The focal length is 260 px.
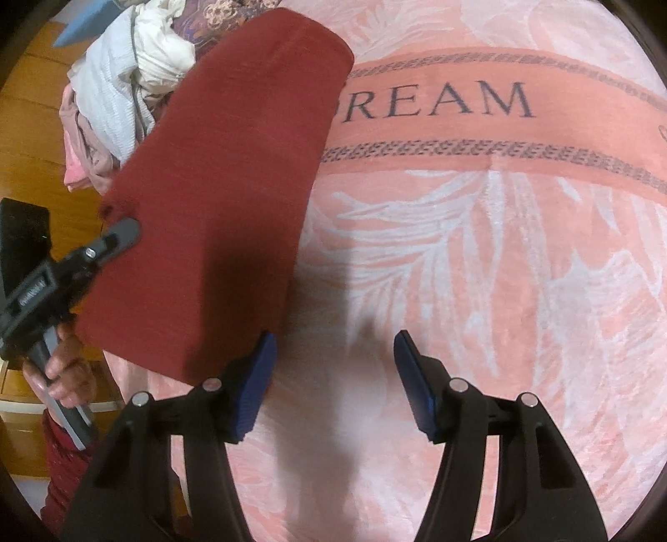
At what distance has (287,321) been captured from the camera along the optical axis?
0.20 m

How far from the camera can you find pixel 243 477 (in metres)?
0.21

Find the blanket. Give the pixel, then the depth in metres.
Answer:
(480,259), 0.136 metres

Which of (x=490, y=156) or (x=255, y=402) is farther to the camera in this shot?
(x=490, y=156)

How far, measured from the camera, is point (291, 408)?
181 mm

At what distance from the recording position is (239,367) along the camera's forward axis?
9.0 cm

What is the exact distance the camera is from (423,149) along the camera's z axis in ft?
0.53

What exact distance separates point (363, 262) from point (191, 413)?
0.455 ft

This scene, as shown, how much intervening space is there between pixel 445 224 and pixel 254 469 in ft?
0.98

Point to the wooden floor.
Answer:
(38, 138)

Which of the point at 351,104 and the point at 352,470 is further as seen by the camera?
the point at 351,104

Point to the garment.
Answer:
(225, 200)

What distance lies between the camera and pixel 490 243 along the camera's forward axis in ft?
0.44

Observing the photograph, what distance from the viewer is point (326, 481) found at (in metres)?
0.16

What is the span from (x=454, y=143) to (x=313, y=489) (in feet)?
1.00

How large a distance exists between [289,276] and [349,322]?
0.06 metres

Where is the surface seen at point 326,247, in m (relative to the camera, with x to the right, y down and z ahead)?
(-0.006, -0.018, 0.187)

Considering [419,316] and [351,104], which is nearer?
[419,316]

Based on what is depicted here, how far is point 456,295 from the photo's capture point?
14.1 centimetres

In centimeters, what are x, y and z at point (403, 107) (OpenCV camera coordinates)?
(5.6, -13.4, 17.1)
